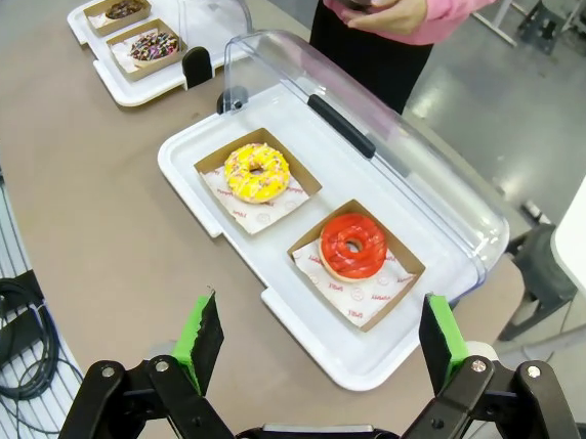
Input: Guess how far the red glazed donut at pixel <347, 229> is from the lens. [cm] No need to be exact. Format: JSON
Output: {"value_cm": 49}
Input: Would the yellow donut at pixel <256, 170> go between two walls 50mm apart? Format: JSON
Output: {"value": false}
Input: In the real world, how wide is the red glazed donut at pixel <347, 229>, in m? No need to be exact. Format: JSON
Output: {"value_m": 0.09}
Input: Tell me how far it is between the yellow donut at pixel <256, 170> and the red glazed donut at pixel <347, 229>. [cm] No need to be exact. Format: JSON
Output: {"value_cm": 17}
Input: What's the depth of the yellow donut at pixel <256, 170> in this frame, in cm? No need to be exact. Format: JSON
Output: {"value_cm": 55}
